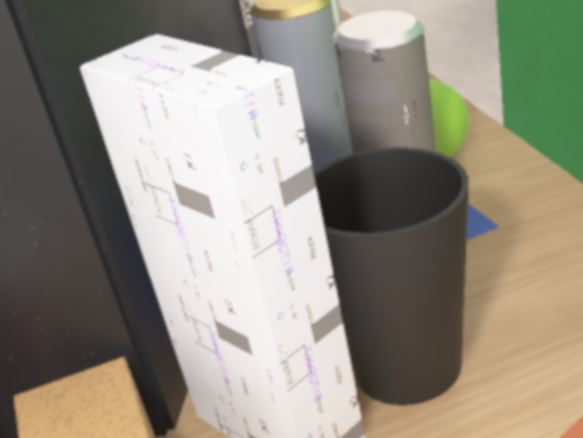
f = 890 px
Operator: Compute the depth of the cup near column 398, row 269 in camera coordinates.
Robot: I'd estimate 38.6 cm.
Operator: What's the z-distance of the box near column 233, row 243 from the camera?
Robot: Somewhere near 34.8 cm.
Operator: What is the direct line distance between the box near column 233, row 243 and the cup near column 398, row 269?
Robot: Somewhere around 7.9 cm.
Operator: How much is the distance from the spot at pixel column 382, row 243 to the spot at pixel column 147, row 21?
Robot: ~18.5 cm
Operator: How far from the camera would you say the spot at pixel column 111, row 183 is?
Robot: Estimated at 41.2 cm.
